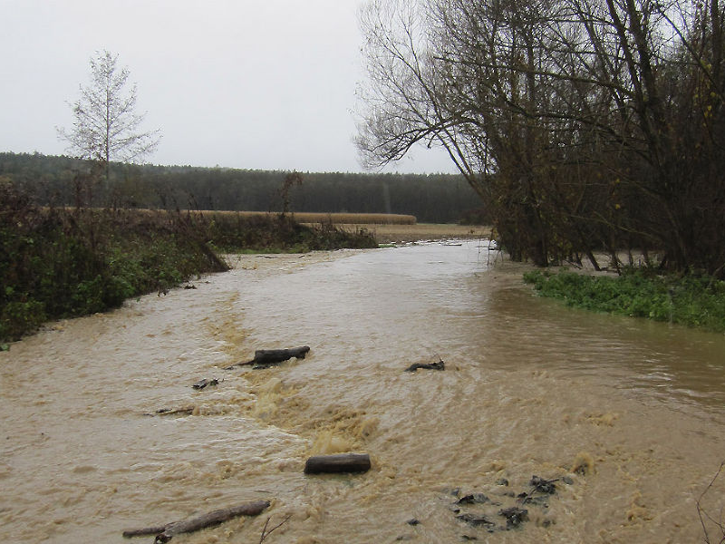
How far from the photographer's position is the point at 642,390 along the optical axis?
4941mm

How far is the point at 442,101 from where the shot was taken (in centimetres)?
1577

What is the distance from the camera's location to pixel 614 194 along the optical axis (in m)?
11.5

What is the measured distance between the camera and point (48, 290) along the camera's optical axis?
8.95 m

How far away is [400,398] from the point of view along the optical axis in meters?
4.95

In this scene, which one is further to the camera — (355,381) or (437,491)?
(355,381)

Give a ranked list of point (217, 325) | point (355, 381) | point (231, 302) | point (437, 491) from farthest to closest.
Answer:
1. point (231, 302)
2. point (217, 325)
3. point (355, 381)
4. point (437, 491)

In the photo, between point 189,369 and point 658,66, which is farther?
point 658,66

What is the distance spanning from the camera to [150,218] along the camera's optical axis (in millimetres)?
17695

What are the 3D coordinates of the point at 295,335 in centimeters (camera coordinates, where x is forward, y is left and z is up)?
(767, 83, -78)

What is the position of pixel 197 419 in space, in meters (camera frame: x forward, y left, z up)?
(4.66, 1.25, -1.11)

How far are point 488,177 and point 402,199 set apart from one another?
52114 mm

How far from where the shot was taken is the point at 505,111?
10.9 meters

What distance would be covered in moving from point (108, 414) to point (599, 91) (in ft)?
34.9

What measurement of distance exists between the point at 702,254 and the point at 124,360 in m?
8.99

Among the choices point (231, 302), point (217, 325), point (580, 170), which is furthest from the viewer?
point (580, 170)

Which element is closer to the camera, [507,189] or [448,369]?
[448,369]

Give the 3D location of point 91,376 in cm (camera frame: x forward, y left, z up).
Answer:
(599, 263, -102)

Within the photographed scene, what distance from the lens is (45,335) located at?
7917 millimetres

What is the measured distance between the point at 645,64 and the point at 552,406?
7472mm

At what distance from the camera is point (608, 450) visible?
3774mm

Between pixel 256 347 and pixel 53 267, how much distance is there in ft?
13.5

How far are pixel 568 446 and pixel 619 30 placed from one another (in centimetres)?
802
